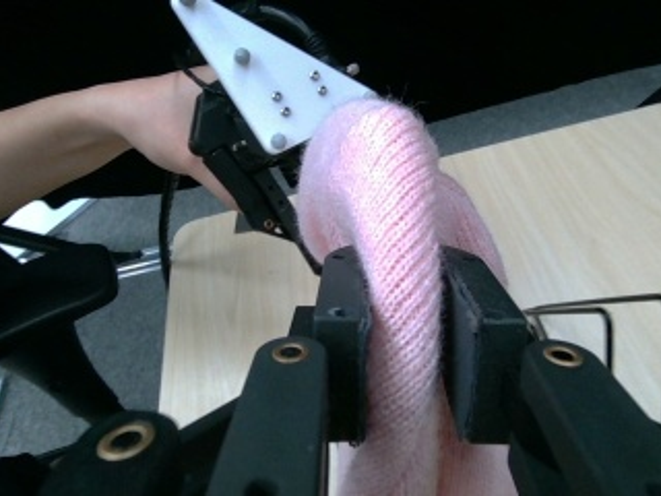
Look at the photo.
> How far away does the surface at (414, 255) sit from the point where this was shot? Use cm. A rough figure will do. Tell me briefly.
Around 9 cm.
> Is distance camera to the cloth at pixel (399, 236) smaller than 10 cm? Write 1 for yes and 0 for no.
1
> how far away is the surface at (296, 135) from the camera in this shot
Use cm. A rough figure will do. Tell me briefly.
Somewhere near 19 cm.
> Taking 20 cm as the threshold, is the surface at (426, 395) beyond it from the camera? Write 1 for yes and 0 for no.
0
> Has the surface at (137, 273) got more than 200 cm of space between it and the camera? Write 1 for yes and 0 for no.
0
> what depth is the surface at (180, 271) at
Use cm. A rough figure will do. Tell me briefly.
It's about 48 cm away.
